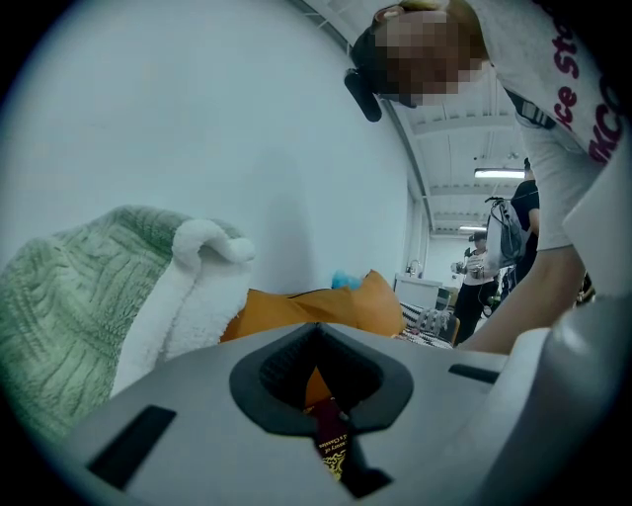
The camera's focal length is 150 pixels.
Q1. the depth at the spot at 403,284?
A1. 164.3 centimetres.

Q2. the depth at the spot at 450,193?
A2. 268.8 centimetres.

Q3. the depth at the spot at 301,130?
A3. 55.6 centimetres.

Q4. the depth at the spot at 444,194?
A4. 278.6 centimetres.

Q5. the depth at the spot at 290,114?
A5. 50.4 centimetres.

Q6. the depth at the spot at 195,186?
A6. 32.0 centimetres.

